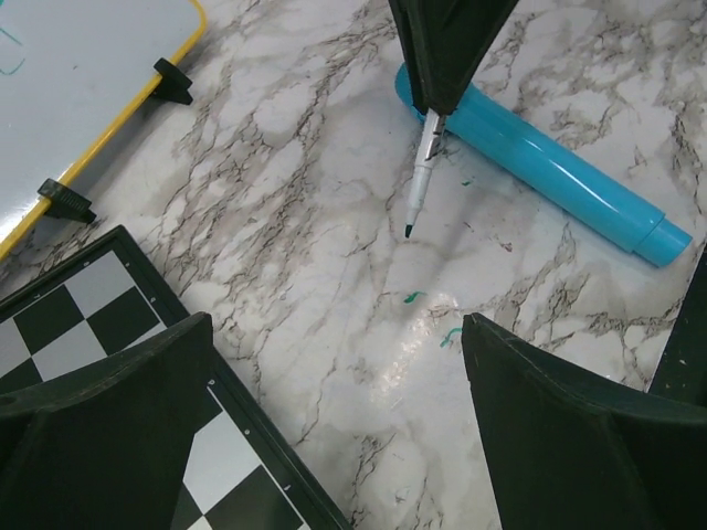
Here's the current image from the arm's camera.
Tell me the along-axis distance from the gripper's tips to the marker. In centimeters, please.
Roughly 9.9cm ahead of the tips.
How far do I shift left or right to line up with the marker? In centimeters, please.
From here, 4.1cm to the right.
